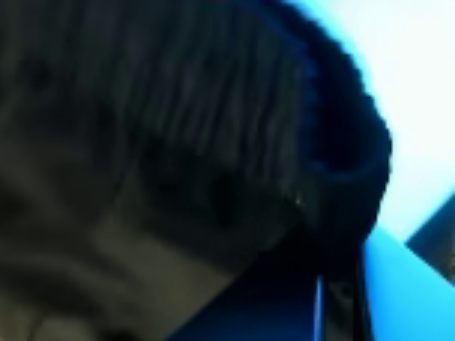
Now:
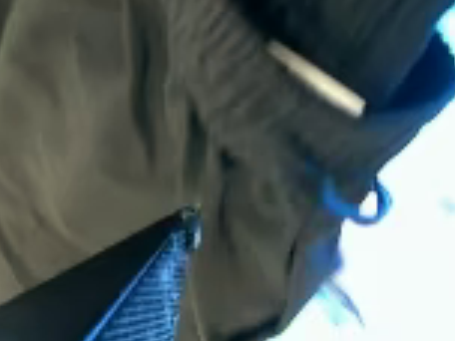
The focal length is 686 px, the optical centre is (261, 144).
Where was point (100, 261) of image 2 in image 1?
on the gripper
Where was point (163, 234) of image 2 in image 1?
on the gripper
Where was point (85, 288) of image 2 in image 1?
on the gripper
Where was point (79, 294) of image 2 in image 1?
on the gripper
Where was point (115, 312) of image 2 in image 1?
on the gripper
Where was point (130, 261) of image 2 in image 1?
on the gripper
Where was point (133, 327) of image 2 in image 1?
on the gripper
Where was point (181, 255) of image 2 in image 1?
on the gripper
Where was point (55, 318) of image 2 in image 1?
on the gripper
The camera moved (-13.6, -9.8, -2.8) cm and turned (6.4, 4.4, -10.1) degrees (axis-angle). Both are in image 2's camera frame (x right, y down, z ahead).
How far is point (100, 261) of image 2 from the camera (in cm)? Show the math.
Match in image 1: it moves with the camera, so can't triangulate
Depth: about 13.4 cm
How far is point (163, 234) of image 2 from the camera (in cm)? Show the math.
Match in image 1: it moves with the camera, so can't triangulate
Depth: about 14.9 cm
